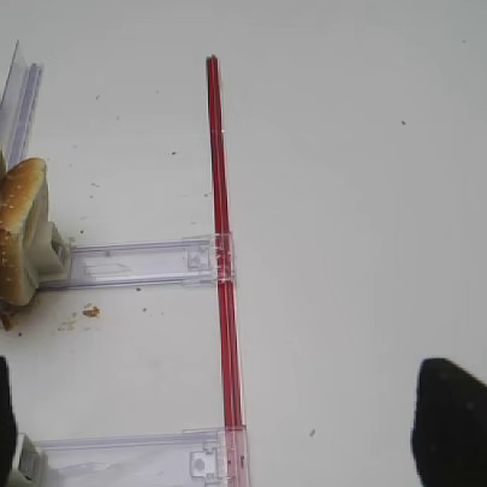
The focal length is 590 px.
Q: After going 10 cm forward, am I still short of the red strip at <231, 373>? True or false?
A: true
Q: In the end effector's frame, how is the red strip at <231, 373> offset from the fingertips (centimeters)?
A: Move 1.1 cm to the right, 13.3 cm down and 20.4 cm forward.
